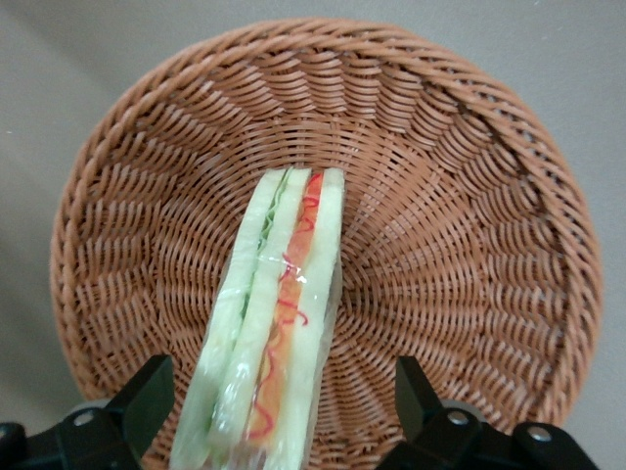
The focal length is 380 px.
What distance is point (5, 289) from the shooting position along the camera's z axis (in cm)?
28.1

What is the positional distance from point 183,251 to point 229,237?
0.108 feet

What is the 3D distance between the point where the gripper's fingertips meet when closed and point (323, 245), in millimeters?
55

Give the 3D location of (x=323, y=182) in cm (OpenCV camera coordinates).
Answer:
(0.4, -3.0, 19.8)

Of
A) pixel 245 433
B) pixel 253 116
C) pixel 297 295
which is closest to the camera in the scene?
pixel 245 433

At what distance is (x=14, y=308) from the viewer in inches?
11.17

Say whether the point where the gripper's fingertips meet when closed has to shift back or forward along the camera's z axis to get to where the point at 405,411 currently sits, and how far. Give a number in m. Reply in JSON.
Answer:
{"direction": "back", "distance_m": 0.033}

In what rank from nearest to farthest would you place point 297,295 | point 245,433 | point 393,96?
point 245,433
point 297,295
point 393,96

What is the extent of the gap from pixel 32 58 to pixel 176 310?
0.613ft

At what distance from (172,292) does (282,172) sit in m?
0.11

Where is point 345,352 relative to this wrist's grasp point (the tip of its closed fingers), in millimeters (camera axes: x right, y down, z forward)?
(32, 21, 85)

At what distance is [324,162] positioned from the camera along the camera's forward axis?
0.738 feet

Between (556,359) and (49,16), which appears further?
(49,16)

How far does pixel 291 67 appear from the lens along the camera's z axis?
0.19m

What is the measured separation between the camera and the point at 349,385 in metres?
0.25

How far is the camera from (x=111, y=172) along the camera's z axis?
0.686 feet

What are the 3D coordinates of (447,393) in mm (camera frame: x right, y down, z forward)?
(84, 98, 241)

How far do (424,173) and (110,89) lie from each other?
205 millimetres

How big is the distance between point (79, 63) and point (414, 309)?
264 millimetres

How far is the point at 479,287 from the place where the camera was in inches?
8.98

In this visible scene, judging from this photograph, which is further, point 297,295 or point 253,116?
point 253,116

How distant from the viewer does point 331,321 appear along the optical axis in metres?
0.18

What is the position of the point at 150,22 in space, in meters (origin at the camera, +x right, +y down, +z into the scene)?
(-0.102, -0.134, 0.231)

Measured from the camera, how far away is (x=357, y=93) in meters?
0.20

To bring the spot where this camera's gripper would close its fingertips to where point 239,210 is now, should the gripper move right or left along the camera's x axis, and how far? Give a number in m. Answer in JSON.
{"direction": "left", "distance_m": 0.036}

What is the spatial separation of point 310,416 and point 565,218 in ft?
0.48

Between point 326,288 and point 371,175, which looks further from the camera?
point 371,175
